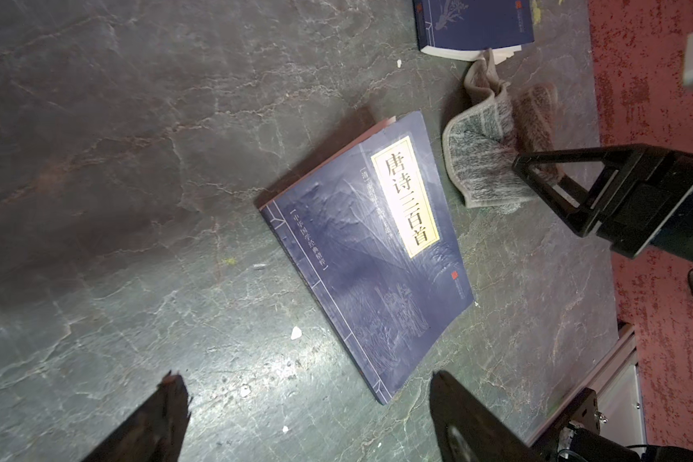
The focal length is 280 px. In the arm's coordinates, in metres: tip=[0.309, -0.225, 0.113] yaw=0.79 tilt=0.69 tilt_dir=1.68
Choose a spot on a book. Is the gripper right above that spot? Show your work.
Book: pixel (360, 222)
Spot straight below the gripper: (238, 317)
Offset right in the picture ≈ 0.091 m
Offset up in the picture ≈ 0.061 m
Picture right, in the arm's axes = (cos(yaw), sin(yaw)) = (cos(0.79), sin(0.79)) = (0.704, 0.710)
Picture up, in the arm's axes = (-sin(yaw), cos(yaw)) = (-0.710, 0.704)
Move = offset right · picture right + offset up · picture up = 0.091 · (0.704, 0.710) + 0.061 · (-0.710, 0.704) = (0.021, 0.108) m
Goal = tip + move = (0.309, -0.225) + (0.021, 0.108) = (0.330, -0.117) m
Distance to move = √(0.021² + 0.108²) = 0.110 m
Lined up (within 0.02 m)? 0.110 ≥ 0.02, so no
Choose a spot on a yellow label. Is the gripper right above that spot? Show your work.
Yellow label: pixel (395, 164)
Spot straight below the gripper: (238, 317)
Offset right in the picture ≈ 0.114 m
Offset up in the picture ≈ 0.103 m
Picture right, in the arm's axes = (cos(yaw), sin(yaw)) = (cos(0.79), sin(0.79)) = (0.704, 0.710)
Picture up, in the arm's axes = (-sin(yaw), cos(yaw)) = (-0.710, 0.704)
Move = offset right · picture right + offset up · picture up = 0.114 · (0.704, 0.710) + 0.103 · (-0.710, 0.704) = (0.007, 0.153) m
Goal = tip + move = (0.309, -0.225) + (0.007, 0.153) = (0.316, -0.072) m
Distance to move = √(0.007² + 0.153²) = 0.153 m
Lined up (within 0.02 m)? 0.153 ≥ 0.02, so no
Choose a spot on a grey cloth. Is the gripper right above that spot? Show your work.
Grey cloth: pixel (505, 126)
Spot straight below the gripper: (238, 317)
Offset right in the picture ≈ 0.255 m
Offset up in the picture ≈ 0.155 m
Picture right, in the arm's axes = (cos(yaw), sin(yaw)) = (cos(0.79), sin(0.79)) = (0.704, 0.710)
Picture up, in the arm's axes = (-sin(yaw), cos(yaw)) = (-0.710, 0.704)
Move = offset right · picture right + offset up · picture up = 0.255 · (0.704, 0.710) + 0.155 · (-0.710, 0.704) = (0.069, 0.290) m
Goal = tip + move = (0.309, -0.225) + (0.069, 0.290) = (0.378, 0.065) m
Distance to move = √(0.069² + 0.290²) = 0.298 m
Lined up (within 0.02 m)? 0.298 ≥ 0.02, so no
